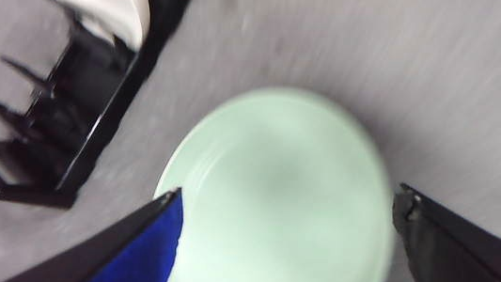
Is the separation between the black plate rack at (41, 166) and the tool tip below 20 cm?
No
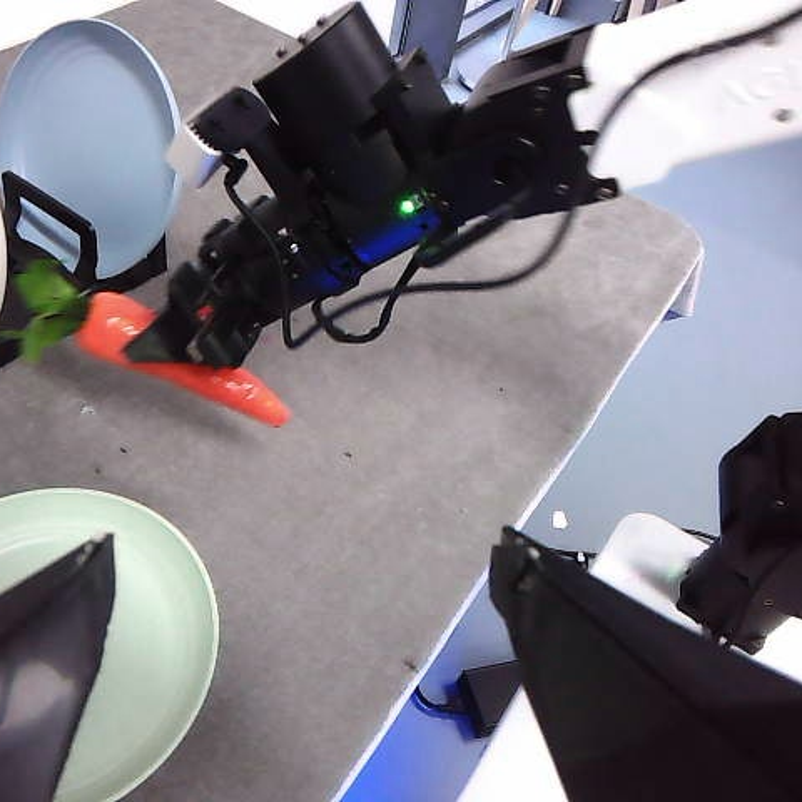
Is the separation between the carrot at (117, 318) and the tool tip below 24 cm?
No
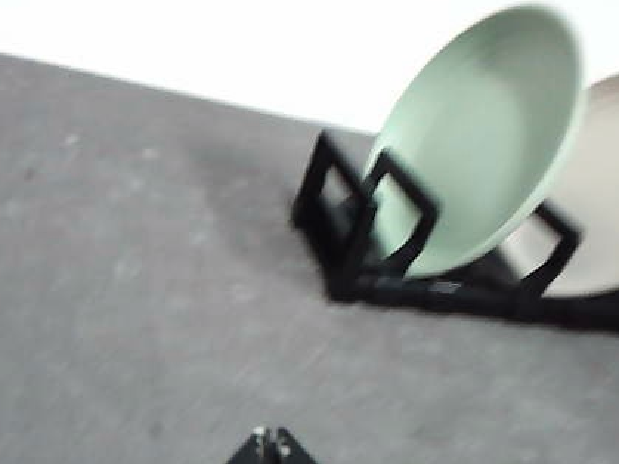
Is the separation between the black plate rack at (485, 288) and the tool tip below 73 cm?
Yes
